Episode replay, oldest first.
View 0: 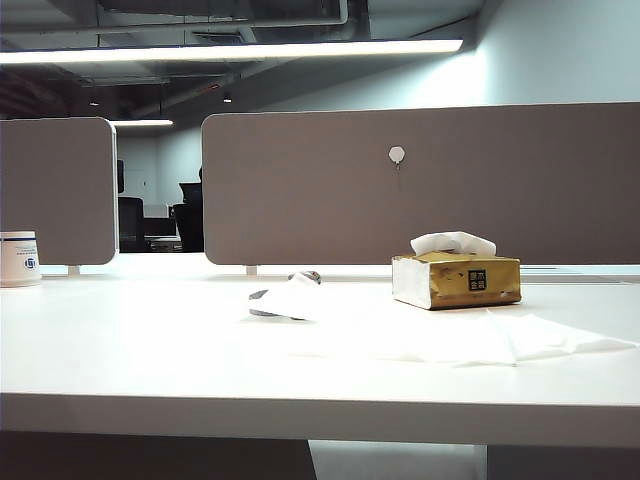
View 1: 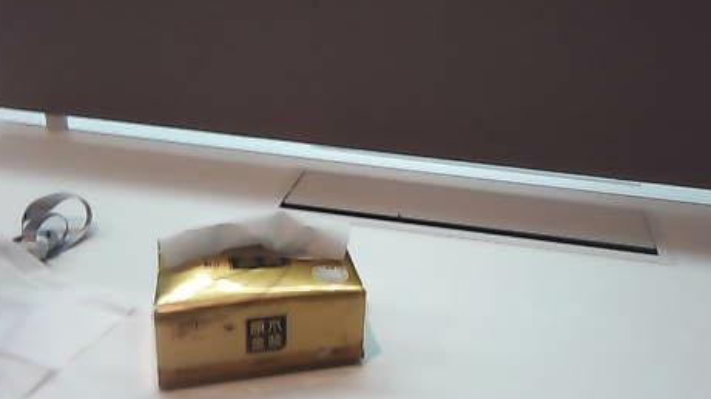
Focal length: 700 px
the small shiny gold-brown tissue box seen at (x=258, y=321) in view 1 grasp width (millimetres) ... 89
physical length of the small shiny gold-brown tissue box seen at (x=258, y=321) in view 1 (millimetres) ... 132
